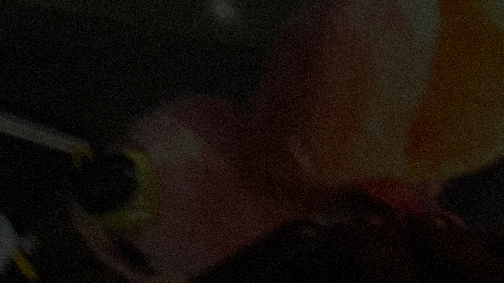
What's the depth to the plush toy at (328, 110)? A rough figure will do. Roughly 5 in.
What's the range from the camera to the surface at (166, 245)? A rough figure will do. Roughly 7 in.
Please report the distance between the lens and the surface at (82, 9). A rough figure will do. Roughly 28 in.
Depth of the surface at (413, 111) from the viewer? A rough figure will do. Roughly 5 in.
